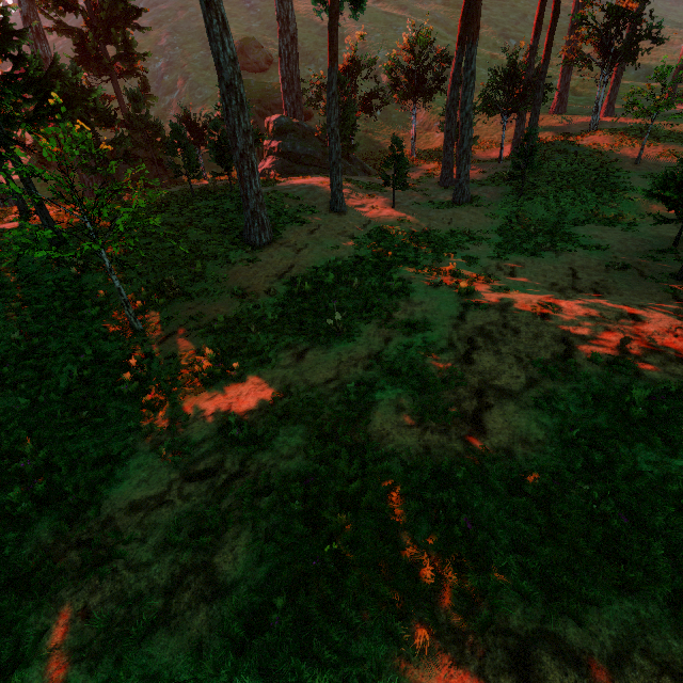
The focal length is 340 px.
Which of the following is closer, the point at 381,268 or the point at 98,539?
the point at 98,539

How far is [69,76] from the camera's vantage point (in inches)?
492

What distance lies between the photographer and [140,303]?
11.3m

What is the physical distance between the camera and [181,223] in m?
15.6

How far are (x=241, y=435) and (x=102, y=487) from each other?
2513 millimetres

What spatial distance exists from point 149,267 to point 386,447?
37.7ft

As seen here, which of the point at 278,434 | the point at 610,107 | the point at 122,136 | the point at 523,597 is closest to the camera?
the point at 523,597

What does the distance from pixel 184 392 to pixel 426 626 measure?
22.8ft

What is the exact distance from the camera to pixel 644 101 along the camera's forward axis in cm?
3384

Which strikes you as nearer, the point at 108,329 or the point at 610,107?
the point at 108,329

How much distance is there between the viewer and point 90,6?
2512 cm

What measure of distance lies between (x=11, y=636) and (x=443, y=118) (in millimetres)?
44977

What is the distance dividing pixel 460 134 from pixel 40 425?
22319 millimetres

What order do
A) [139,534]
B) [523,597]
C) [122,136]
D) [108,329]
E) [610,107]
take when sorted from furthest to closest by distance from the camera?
[610,107]
[122,136]
[108,329]
[139,534]
[523,597]

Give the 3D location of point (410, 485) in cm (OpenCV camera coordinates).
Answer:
(108, 225, 535)

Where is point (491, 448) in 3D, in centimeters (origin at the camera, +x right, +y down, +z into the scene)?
(256, 183, 583)

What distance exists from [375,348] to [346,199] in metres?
14.2

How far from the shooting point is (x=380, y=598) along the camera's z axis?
415 centimetres

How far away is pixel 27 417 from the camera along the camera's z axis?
8.04 meters

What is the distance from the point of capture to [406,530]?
4.82 meters

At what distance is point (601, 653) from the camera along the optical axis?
353cm

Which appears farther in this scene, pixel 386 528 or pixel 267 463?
pixel 267 463

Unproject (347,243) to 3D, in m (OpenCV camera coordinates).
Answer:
(0.27, -4.42, 15.45)
